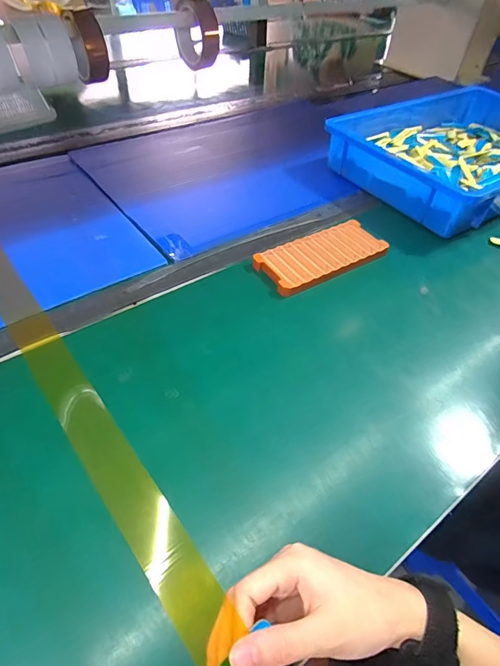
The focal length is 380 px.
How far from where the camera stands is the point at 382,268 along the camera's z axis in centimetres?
50.5

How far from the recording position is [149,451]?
320 mm

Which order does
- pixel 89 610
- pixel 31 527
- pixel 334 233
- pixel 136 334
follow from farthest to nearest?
pixel 334 233
pixel 136 334
pixel 31 527
pixel 89 610

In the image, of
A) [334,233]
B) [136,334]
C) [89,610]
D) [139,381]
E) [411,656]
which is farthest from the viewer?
[334,233]

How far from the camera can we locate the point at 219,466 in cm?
31.9

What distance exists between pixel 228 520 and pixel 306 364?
169mm

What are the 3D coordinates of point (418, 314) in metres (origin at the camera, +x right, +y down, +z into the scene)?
(0.198, -0.022, 0.445)

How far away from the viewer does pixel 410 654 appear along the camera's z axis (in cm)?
21.9

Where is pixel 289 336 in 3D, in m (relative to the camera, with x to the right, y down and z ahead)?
(0.043, 0.004, 0.416)

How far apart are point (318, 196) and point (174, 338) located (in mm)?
372

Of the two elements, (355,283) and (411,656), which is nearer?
(411,656)

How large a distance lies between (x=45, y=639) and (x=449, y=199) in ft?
2.000

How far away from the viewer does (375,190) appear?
618 millimetres

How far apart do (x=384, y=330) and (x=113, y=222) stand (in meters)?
0.404

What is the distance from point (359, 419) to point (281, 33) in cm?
248.8

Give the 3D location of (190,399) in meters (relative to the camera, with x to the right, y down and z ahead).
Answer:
(-0.057, 0.063, 0.360)

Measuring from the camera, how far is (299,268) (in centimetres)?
47.6

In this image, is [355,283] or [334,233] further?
[334,233]

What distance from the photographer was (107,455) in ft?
0.824

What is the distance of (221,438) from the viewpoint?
336 mm

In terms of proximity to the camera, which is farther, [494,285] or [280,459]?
[494,285]

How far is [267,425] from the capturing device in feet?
1.137

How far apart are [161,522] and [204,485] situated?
78mm
